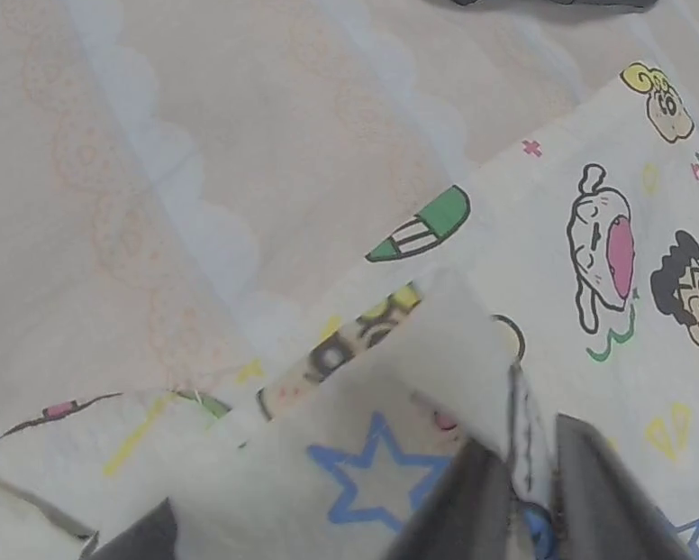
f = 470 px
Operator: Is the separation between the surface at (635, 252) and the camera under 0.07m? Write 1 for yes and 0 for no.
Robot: 0
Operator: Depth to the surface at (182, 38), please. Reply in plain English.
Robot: Looking through the camera, the surface at (182, 38) is about 0.139m away.
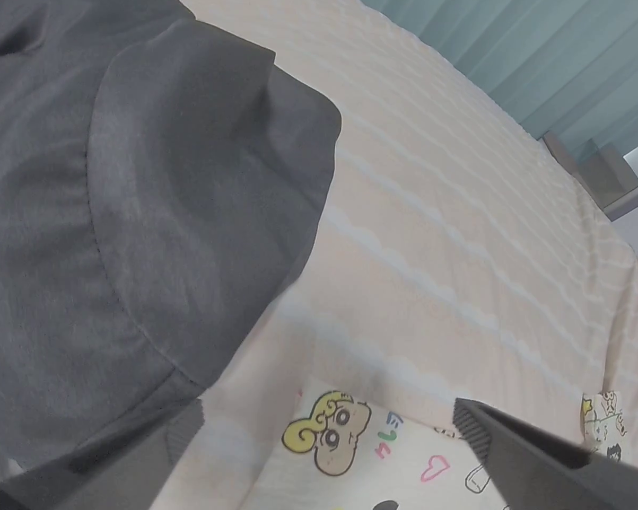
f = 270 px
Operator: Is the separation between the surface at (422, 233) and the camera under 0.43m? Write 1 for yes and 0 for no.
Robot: 1
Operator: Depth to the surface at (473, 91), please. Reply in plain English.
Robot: Looking through the camera, the surface at (473, 91) is about 0.642m away.
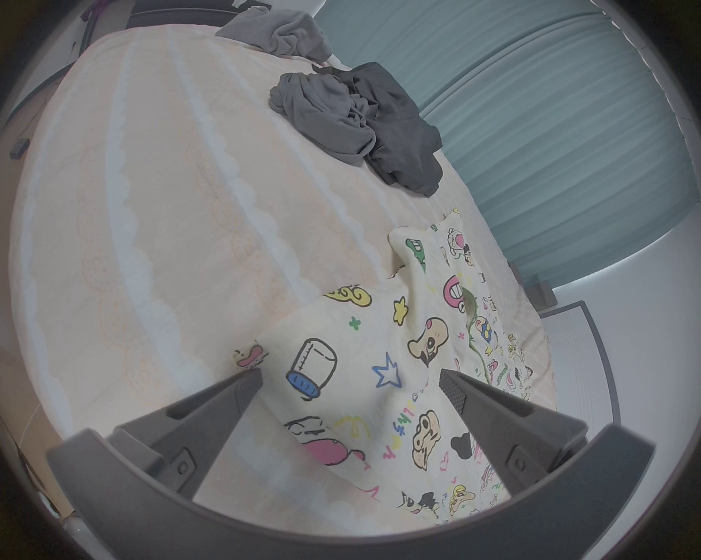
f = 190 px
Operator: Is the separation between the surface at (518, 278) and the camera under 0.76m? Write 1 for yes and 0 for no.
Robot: 0
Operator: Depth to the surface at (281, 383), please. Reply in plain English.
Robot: Looking through the camera, the surface at (281, 383) is about 0.086m away.
